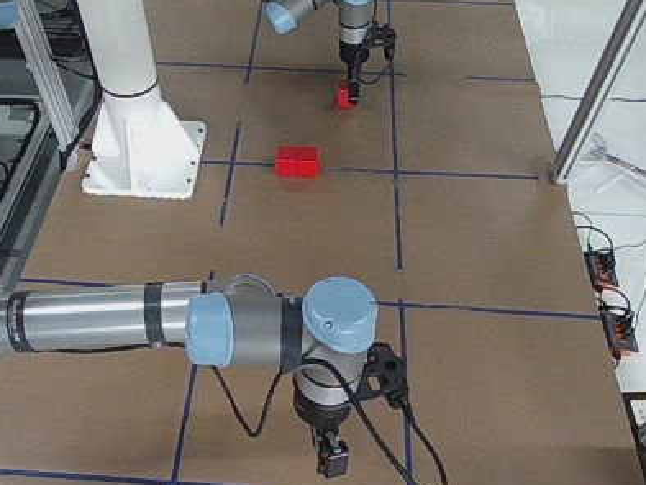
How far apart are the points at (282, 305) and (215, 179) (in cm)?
90.9
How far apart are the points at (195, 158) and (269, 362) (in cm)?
96.7
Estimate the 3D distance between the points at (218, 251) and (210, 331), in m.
0.737
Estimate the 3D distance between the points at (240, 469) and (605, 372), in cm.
71.1
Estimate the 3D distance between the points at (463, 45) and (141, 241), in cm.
114.3
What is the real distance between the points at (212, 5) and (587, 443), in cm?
164.4
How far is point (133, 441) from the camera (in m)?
1.065
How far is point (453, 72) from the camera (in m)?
1.705
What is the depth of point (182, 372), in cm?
114.9
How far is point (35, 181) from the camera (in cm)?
260.8
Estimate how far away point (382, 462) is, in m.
1.047
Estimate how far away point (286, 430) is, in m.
1.077
